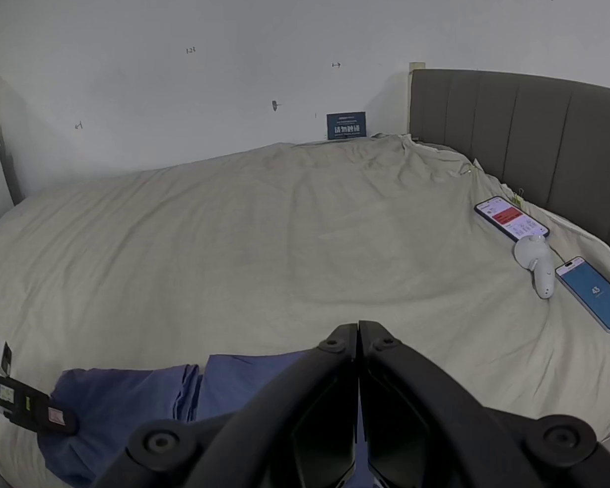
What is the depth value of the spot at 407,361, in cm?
8 cm
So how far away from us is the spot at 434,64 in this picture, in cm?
102 cm
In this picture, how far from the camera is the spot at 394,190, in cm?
64 cm
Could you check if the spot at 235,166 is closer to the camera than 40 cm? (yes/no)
no
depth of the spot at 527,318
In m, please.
0.29 m
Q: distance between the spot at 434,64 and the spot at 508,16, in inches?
23 in
